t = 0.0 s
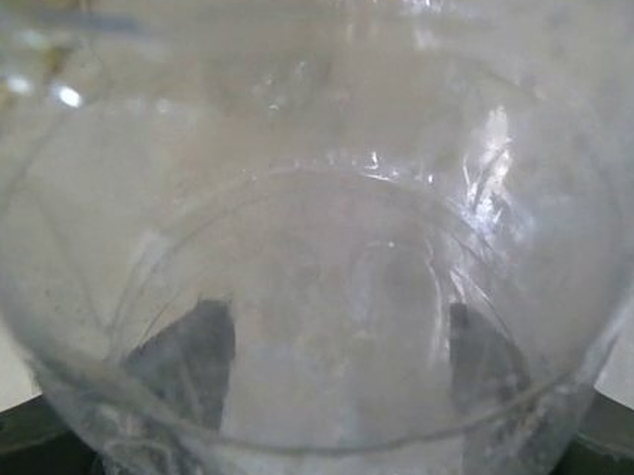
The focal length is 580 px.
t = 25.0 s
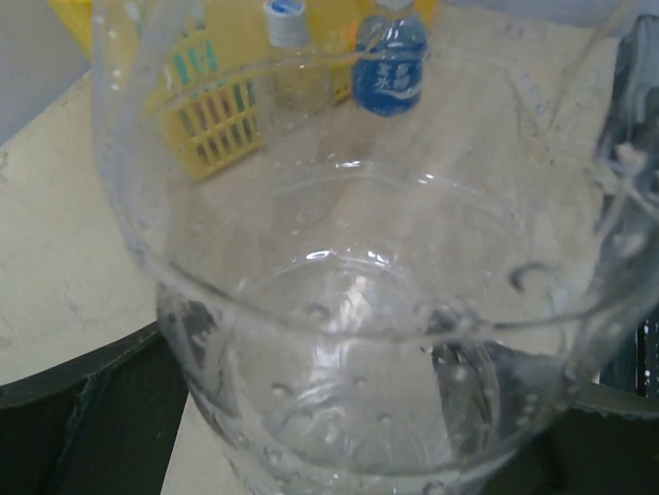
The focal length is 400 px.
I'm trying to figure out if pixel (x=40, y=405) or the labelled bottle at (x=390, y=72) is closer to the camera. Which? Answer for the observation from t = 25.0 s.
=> pixel (x=40, y=405)
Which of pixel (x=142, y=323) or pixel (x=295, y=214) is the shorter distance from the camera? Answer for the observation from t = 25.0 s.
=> pixel (x=142, y=323)
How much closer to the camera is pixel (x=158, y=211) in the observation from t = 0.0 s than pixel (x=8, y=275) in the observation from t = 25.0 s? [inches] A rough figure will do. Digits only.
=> 5
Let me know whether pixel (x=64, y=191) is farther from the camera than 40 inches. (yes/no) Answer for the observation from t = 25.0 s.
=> no
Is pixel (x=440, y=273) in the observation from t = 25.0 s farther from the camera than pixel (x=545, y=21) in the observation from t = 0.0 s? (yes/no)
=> yes
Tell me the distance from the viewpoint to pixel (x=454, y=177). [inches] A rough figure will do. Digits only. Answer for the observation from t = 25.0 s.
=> 18
